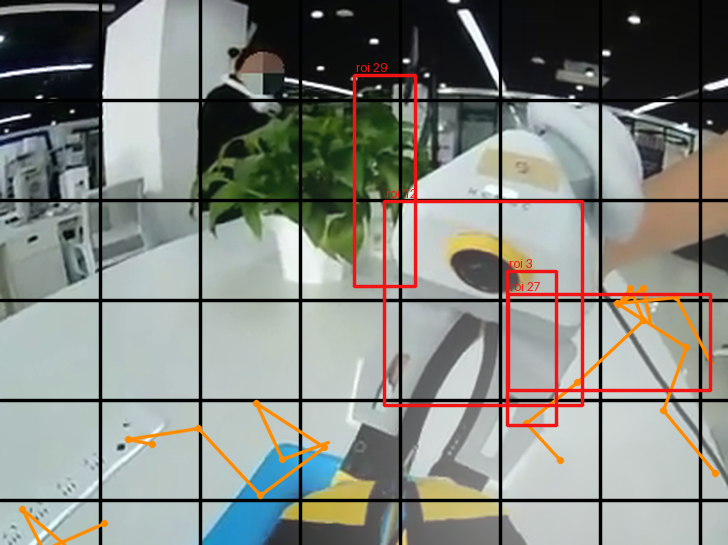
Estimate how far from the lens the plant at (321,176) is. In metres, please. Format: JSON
{"estimate_m": 0.548}
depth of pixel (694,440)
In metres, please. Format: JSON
{"estimate_m": 0.256}
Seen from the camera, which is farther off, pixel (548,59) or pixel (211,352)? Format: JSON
{"estimate": "pixel (548,59)"}
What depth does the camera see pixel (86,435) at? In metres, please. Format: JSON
{"estimate_m": 0.288}
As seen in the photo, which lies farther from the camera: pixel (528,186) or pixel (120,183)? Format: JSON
{"estimate": "pixel (120,183)"}
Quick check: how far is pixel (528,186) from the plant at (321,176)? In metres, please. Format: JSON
{"estimate_m": 0.478}
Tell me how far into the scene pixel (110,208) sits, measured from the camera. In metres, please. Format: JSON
{"estimate_m": 1.919}
